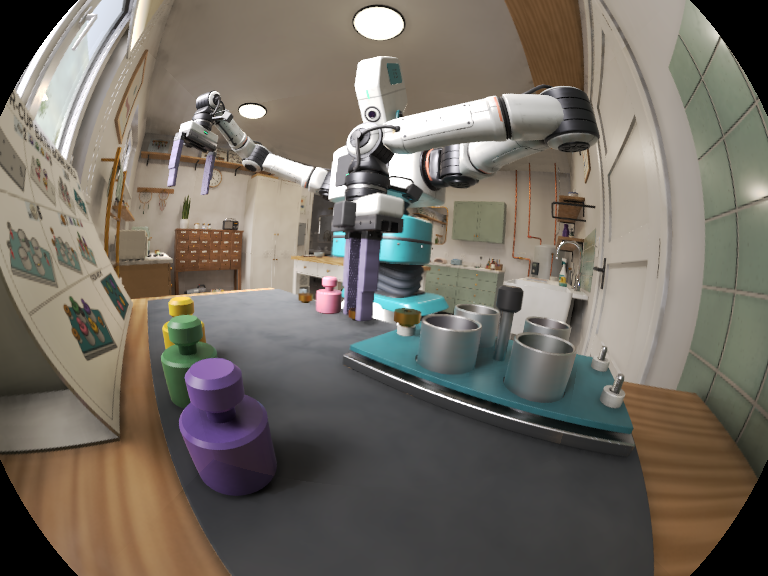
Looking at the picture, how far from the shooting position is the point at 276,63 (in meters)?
1.423

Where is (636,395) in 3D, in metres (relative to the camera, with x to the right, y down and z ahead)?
(0.289, 0.123, 0.167)

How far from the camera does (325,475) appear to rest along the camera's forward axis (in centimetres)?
10.1

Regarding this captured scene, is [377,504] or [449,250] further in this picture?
[449,250]

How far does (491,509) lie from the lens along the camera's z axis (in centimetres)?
7.9

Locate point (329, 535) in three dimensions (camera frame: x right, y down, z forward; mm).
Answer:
(-22, 101, 66)

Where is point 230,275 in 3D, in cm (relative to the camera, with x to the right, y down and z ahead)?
(-248.6, -20.2, 358.6)

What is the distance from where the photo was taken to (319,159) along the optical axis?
409.7 centimetres

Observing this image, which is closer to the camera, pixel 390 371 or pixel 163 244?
pixel 390 371

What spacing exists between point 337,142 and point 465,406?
13.026 ft

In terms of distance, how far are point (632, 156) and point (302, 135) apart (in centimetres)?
369.2

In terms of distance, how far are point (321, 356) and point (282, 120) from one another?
11.111ft

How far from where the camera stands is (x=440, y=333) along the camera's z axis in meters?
0.184

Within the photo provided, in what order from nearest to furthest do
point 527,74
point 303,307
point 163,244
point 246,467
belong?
point 246,467, point 303,307, point 527,74, point 163,244

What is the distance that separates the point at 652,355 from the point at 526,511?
1.774 ft

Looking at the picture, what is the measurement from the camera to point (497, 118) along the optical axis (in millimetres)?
241

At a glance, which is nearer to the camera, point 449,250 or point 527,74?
point 527,74

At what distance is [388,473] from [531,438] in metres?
0.099

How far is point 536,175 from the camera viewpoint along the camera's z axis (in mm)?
3368

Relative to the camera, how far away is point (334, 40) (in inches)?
48.08

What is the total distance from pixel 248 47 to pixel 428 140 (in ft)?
7.212

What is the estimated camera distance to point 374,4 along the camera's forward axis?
0.859 m

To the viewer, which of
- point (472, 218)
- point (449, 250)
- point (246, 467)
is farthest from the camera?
point (449, 250)
